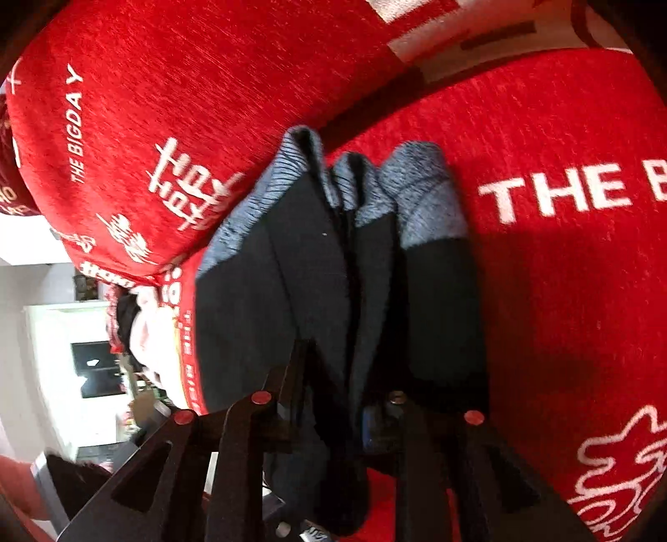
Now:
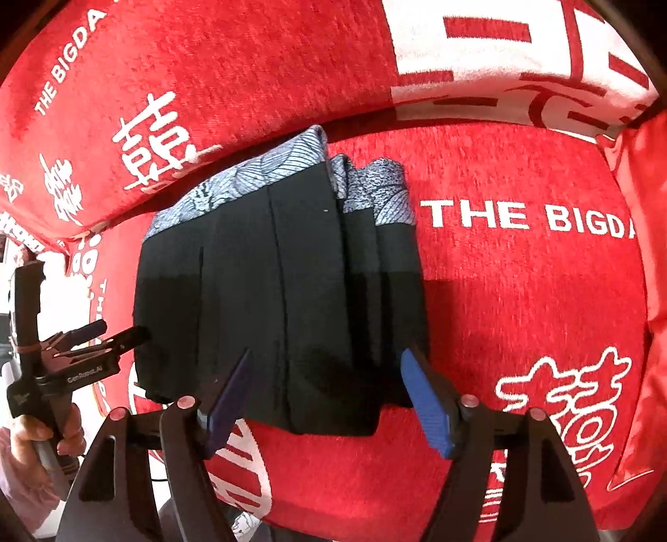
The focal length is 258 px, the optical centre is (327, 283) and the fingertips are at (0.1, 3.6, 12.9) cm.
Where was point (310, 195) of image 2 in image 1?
[303, 217]
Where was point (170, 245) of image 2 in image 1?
[215, 286]
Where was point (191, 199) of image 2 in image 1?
[221, 239]
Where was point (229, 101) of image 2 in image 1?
[225, 127]
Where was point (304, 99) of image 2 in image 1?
[296, 97]
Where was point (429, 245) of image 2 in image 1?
[499, 254]
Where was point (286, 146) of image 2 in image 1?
[272, 164]
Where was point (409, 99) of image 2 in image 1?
[420, 52]
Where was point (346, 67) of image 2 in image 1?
[321, 42]
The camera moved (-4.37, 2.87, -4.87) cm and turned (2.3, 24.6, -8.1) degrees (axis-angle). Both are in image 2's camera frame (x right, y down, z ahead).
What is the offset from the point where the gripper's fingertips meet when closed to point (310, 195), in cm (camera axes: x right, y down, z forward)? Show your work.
In image 1: (303, 217)
Lens distortion: small
With the camera's turn undone = (303, 217) rotated by (-2.3, -24.6, 8.1) degrees = (191, 208)
Shift in x = 191 − 310 = -119 px
Pixels from centre = 191 − 327 = -136 px
Depth = (focal length × move right − pixels from centre × move ahead) ÷ shift = (258 × (-4.37) − (-136) × (-4.87)) ÷ (-119) = (-1127.46 − 662.32) ÷ (-119) = -1789.78 ÷ (-119) = 15.0 cm
Right of the camera ≈ -1.1 cm
Down from the camera ≈ -5.4 cm
From the fingertips = (right, down, depth) − fingertips = (-1.1, -5.4, 15.0) − (0.1, 3.6, 12.9) = (-1.2, -9.0, 2.1) cm
Would the fingertips close on that exact spot? no
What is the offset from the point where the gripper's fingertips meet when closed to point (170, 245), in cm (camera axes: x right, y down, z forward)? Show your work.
In image 1: (215, 286)
Lens distortion: too large to triangulate
Depth by eye ≈ 20.6 cm
Right of the camera ≈ -14.7 cm
Down from the camera ≈ -3.6 cm
From the fingertips = (right, down, depth) − fingertips = (-14.7, -3.6, 20.6) − (0.1, 3.6, 12.9) = (-14.8, -7.2, 7.7) cm
Would the fingertips close on that exact spot? no
